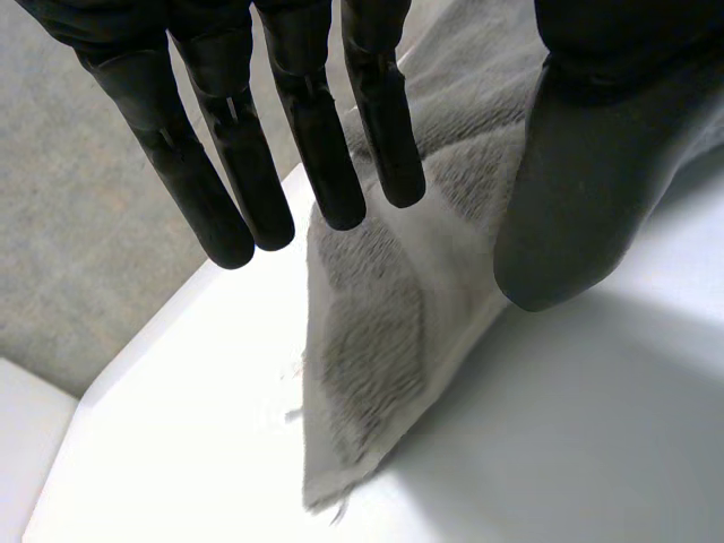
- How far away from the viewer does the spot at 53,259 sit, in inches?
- Roughly 23.3 inches.
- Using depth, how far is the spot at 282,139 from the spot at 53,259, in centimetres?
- About 35.6 centimetres, straight-line.
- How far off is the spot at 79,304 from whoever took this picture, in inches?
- I'd say 24.3 inches.
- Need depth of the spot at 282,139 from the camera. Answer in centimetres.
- Around 67.2 centimetres.
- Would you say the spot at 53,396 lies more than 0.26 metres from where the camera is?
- Yes.
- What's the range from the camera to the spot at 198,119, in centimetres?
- About 62.2 centimetres.
